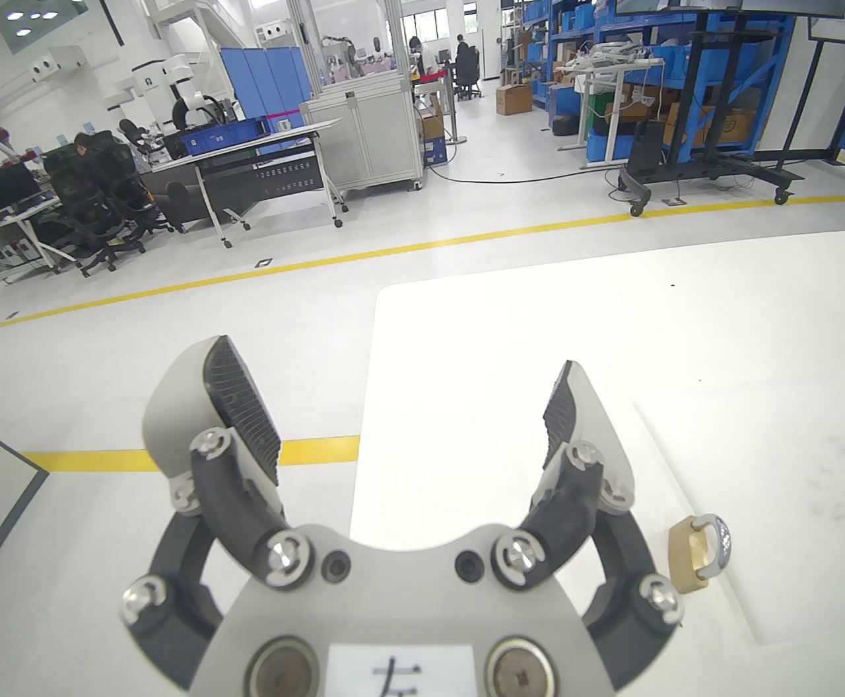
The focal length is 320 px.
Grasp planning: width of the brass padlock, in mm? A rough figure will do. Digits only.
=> 40
